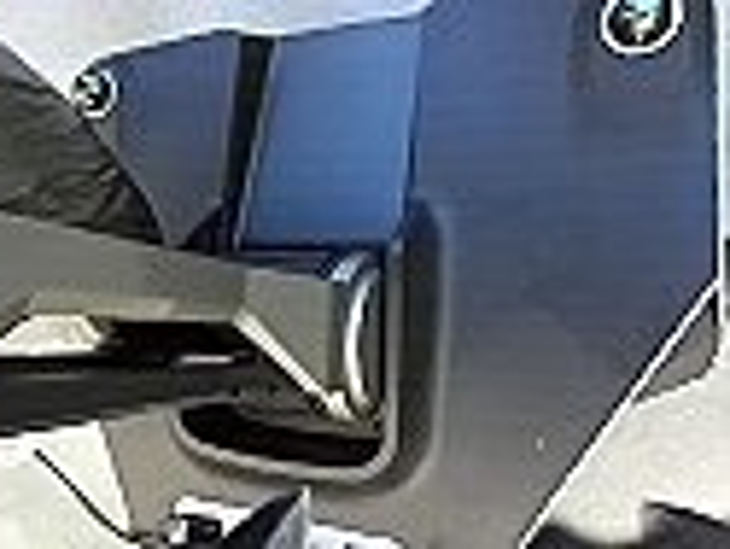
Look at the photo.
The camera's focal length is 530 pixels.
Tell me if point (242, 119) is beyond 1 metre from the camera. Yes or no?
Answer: No.
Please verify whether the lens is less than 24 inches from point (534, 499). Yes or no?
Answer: Yes.
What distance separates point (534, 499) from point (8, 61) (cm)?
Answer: 43.6 centimetres.
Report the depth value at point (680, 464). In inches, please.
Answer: 23.6 inches.
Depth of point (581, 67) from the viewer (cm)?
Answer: 37.9 centimetres.
